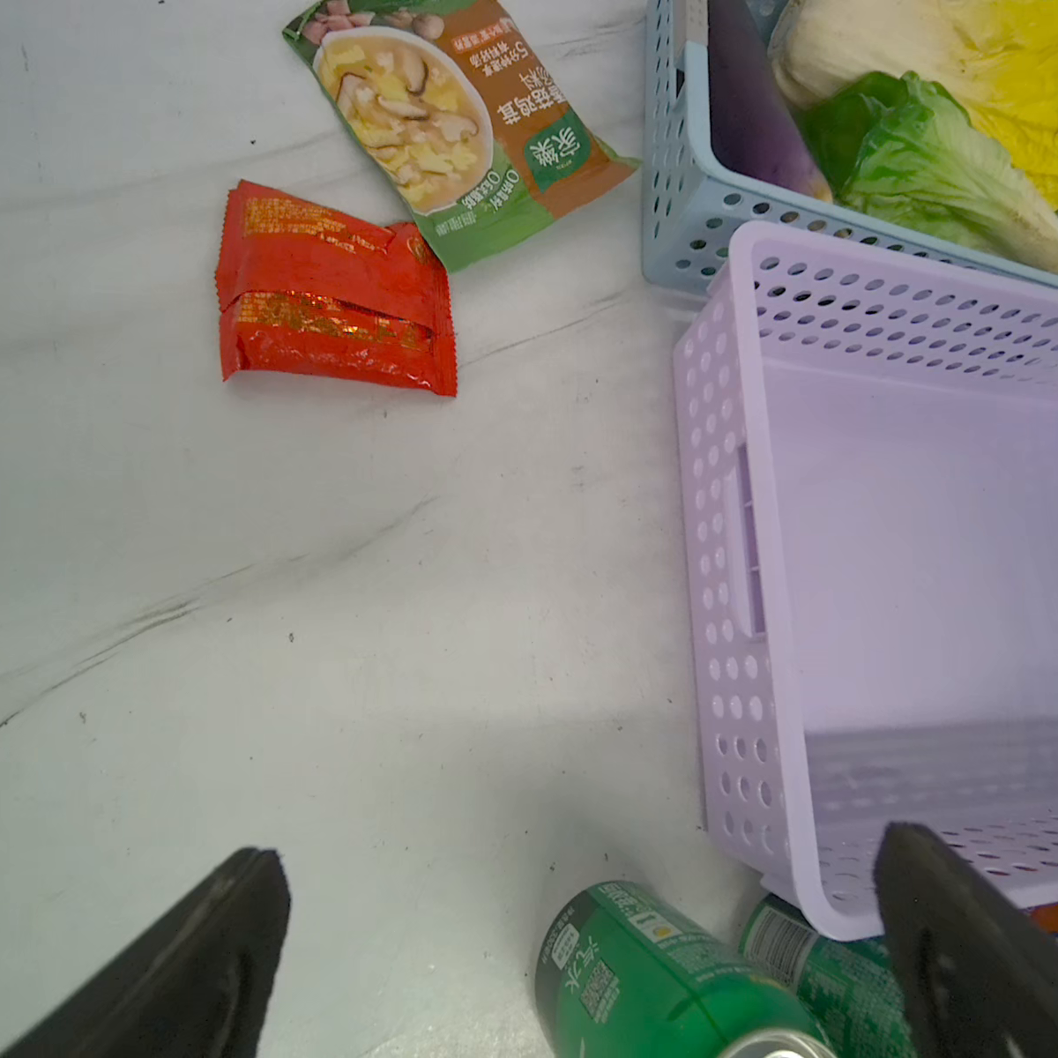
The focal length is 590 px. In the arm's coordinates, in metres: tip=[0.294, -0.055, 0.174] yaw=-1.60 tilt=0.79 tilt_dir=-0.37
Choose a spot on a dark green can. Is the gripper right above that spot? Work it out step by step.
Dark green can: pixel (644, 989)
Going straight down, the gripper lands at: (416, 768)
Offset right in the picture ≈ 0.059 m
Offset up in the picture ≈ -0.052 m
Picture right, in the arm's axes = (cos(yaw), sin(yaw)) = (cos(-1.60), sin(-1.60)) = (-0.029, -1.000)
Picture up, in the arm's axes = (-sin(yaw), cos(yaw)) = (1.000, -0.029)
Move = offset right × picture right + offset up × picture up = 0.059 × (-0.029, -1.000) + (-0.052) × (1.000, -0.029) = (-0.054, -0.057) m
Goal = tip + move = (0.294, -0.055) + (-0.054, -0.057) = (0.240, -0.112) m
Length of the move = √((-0.054)² + (-0.057)²) = 0.079 m
Lined up (within 0.02 m)? 0.079 ≥ 0.02, so no
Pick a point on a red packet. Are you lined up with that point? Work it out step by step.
Red packet: pixel (332, 288)
Going straight down, the gripper lands at: (416, 768)
Offset right in the picture ≈ -0.047 m
Offset up in the picture ≈ 0.182 m
Picture right, in the arm's axes = (cos(yaw), sin(yaw)) = (cos(-1.60), sin(-1.60)) = (-0.029, -1.000)
Picture up, in the arm's axes = (-sin(yaw), cos(yaw)) = (1.000, -0.029)
Move = offset right × picture right + offset up × picture up = -0.047 × (-0.029, -1.000) + 0.182 × (1.000, -0.029) = (0.183, 0.042) m
Goal = tip + move = (0.294, -0.055) + (0.183, 0.042) = (0.477, -0.013) m
Length of the move = √(0.183² + 0.042²) = 0.188 m
Lined up (within 0.02 m)? 0.188 ≥ 0.02, so no
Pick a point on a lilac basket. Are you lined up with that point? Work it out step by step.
Lilac basket: pixel (1014, 637)
Going straight down, the gripper lands at: (416, 768)
Offset right in the picture ≈ 0.344 m
Offset up in the picture ≈ 0.057 m
Picture right, in the arm's axes = (cos(yaw), sin(yaw)) = (cos(-1.60), sin(-1.60)) = (-0.029, -1.000)
Picture up, in the arm's axes = (-sin(yaw), cos(yaw)) = (1.000, -0.029)
Move = offset right × picture right + offset up × picture up = 0.344 × (-0.029, -1.000) + 0.057 × (1.000, -0.029) = (0.047, -0.346) m
Goal = tip + move = (0.294, -0.055) + (0.047, -0.346) = (0.341, -0.401) m
Length of the move = √(0.047² + (-0.346)²) = 0.349 m
Lined up (within 0.02 m)? 0.349 ≥ 0.02, so no
